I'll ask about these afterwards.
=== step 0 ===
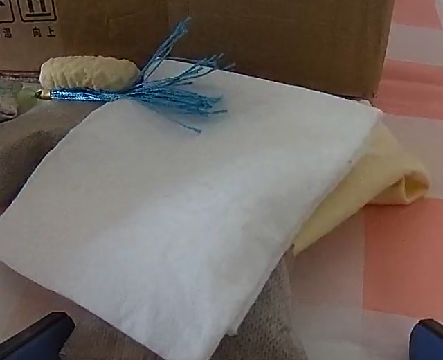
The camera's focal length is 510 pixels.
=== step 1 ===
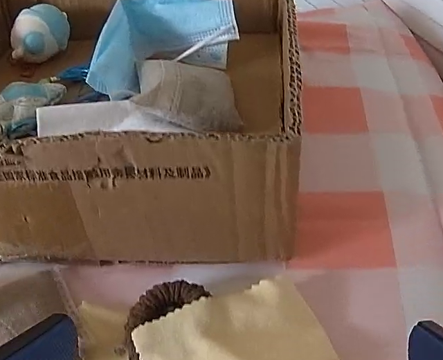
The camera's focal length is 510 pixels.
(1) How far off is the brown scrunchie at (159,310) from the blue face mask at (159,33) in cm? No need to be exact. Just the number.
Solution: 22
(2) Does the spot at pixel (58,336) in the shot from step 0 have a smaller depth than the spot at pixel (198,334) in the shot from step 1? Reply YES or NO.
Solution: YES
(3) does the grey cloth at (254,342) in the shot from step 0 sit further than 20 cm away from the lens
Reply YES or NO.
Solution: NO
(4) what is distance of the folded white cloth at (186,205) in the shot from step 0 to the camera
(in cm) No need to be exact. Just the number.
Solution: 15
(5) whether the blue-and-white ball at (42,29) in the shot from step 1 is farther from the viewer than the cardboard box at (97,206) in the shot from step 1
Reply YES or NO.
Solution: YES
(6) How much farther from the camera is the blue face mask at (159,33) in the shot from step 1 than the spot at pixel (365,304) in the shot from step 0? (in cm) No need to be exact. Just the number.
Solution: 20
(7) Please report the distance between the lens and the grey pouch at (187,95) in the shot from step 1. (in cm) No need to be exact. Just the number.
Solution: 29
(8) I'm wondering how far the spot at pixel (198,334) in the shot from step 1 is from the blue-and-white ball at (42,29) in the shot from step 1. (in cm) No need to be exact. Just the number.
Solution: 28
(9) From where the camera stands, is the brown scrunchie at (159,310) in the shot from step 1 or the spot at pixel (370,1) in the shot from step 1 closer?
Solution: brown scrunchie at (159,310) in the shot from step 1
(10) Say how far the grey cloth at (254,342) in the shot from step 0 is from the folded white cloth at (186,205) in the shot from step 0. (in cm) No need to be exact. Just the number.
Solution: 4
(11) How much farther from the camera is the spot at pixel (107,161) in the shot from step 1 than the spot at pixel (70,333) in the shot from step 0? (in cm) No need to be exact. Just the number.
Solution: 7
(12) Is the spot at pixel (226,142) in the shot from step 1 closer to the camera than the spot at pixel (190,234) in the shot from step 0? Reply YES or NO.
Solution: NO
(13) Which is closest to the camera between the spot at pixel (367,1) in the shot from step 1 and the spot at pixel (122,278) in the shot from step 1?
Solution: spot at pixel (122,278) in the shot from step 1
